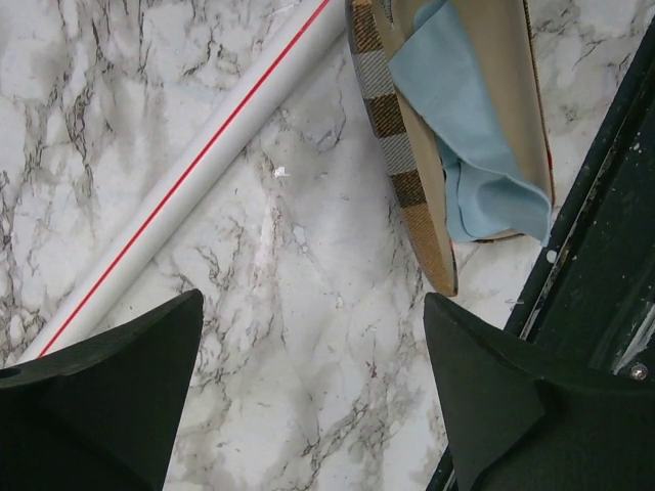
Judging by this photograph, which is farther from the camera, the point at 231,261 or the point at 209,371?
the point at 209,371

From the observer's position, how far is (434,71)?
20.0 cm

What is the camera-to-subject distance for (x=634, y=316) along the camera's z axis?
0.267m

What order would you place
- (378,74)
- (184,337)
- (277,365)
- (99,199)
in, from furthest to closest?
(277,365), (99,199), (378,74), (184,337)

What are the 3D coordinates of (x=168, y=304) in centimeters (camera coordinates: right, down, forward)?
(-5.2, 1.7, 12.8)

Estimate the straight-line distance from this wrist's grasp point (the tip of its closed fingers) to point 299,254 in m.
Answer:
0.120

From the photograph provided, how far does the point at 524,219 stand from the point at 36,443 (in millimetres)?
220

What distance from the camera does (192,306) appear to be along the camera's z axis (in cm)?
13.8

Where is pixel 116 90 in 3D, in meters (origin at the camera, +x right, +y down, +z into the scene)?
(-0.131, -0.097, 0.241)

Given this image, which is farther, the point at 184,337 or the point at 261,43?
the point at 261,43

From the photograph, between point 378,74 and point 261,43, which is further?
point 261,43

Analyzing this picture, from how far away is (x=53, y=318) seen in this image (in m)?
0.261

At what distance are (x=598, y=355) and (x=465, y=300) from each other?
0.104 meters

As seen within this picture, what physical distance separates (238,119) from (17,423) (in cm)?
18.4

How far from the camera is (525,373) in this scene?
0.074 meters

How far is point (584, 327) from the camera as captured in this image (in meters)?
0.273

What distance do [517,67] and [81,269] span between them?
0.973 feet

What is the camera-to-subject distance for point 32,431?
6.4cm

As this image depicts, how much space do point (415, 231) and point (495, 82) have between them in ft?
0.295

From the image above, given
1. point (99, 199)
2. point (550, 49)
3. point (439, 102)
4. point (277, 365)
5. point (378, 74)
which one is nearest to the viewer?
point (378, 74)

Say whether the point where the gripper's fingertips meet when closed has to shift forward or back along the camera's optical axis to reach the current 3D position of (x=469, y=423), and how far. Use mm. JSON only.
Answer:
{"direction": "back", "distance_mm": 48}

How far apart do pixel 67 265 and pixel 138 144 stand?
0.336 feet

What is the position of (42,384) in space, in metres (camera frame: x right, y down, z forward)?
(-0.049, 0.023, 0.067)

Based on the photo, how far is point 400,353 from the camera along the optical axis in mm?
285

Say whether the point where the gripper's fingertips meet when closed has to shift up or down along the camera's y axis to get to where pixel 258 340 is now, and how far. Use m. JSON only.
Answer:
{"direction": "down", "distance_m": 0.045}

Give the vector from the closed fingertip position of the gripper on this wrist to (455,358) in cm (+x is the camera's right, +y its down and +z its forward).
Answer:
(4.2, 1.1, -3.8)

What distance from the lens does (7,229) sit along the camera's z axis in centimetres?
27.1
